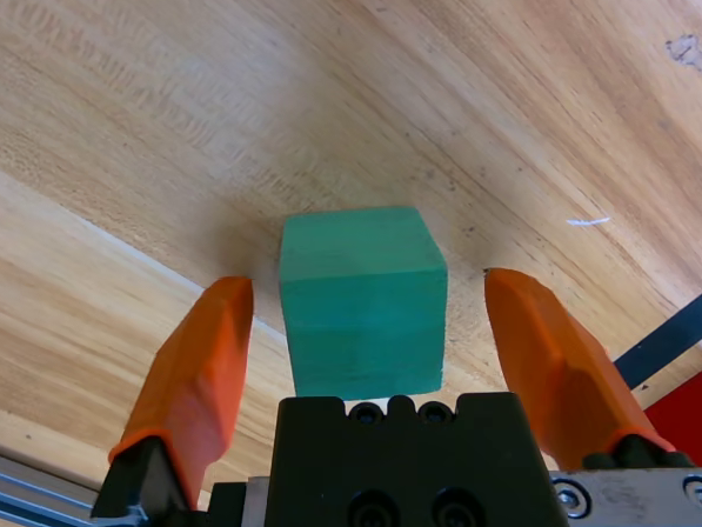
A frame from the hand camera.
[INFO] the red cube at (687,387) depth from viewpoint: 19.1cm
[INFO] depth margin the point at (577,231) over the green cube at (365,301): 4.2cm
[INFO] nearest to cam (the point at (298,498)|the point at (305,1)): the point at (298,498)
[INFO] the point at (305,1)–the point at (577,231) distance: 10.9cm
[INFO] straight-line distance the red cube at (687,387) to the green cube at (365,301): 16.2cm
